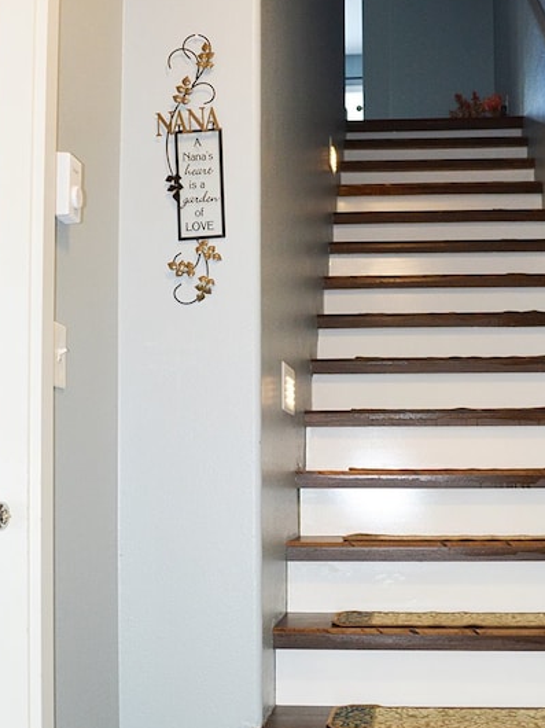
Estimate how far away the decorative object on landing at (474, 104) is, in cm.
603.1
